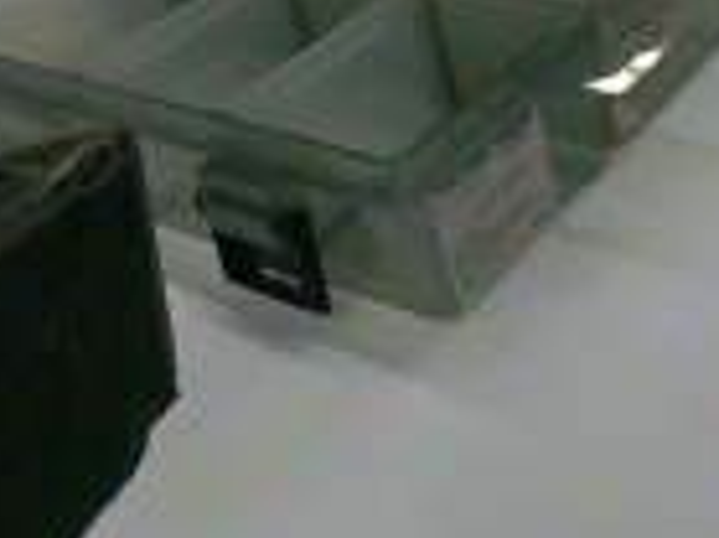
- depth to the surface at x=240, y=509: 0.208 m
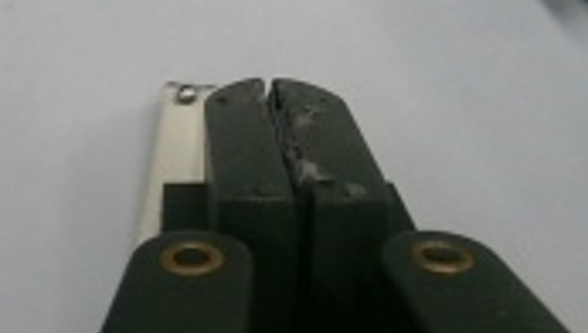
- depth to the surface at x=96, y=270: 0.149 m
